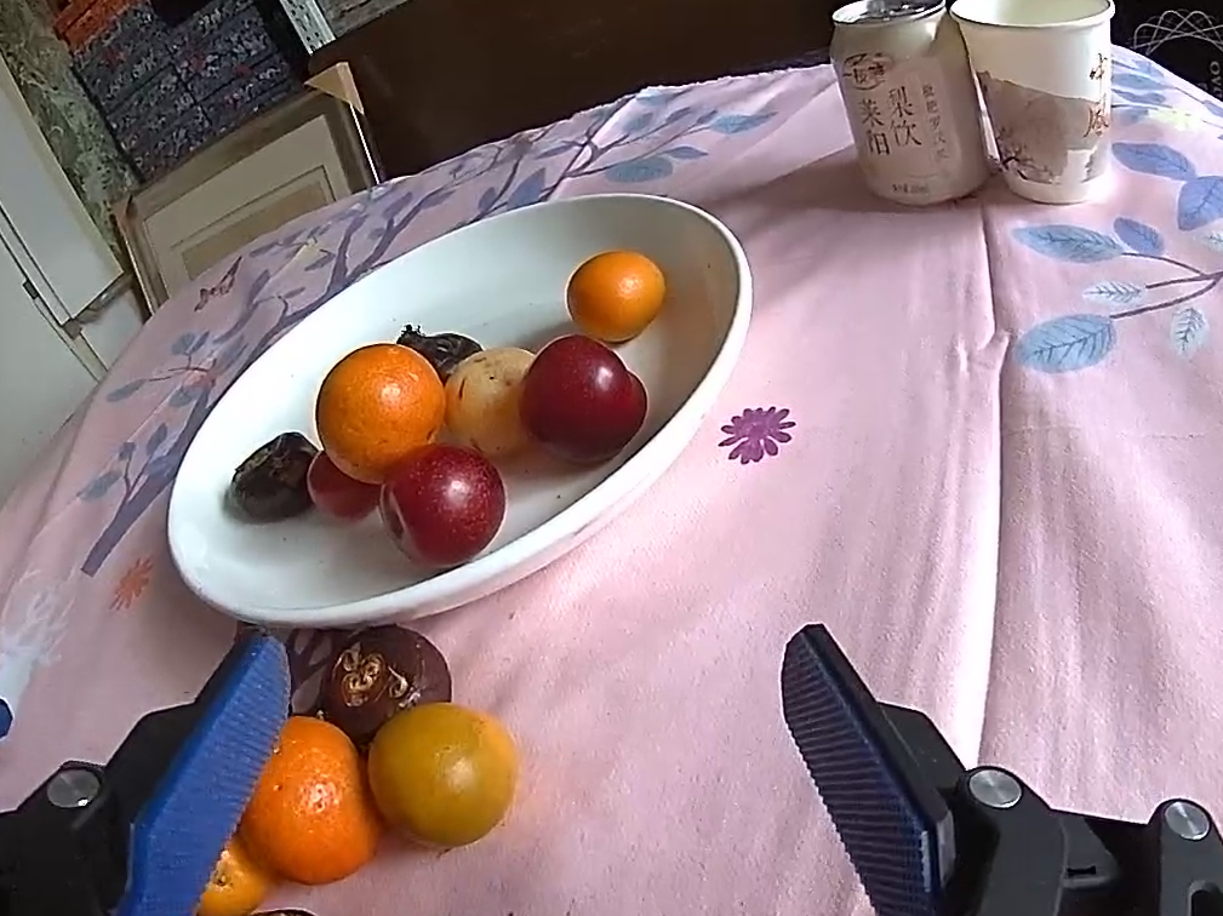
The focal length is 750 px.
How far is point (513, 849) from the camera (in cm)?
16.6
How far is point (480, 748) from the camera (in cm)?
16.4
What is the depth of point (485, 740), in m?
0.166
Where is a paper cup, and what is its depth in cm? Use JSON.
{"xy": [1041, 43], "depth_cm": 20.4}
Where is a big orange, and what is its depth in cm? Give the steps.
Location: (382, 398)
Edges: (324, 448), (430, 364)
Size in the image = sqrt((430 - 324)^2 + (448 - 364)^2) = 135 px
Real size: about 4.5 cm
Depth = focal length * real size / size in the image = 750 * 4.5 / 135 = 25.0 cm
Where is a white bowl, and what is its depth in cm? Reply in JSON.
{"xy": [489, 282], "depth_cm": 37.9}
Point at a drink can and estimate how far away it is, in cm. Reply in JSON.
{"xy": [899, 58], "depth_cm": 25.4}
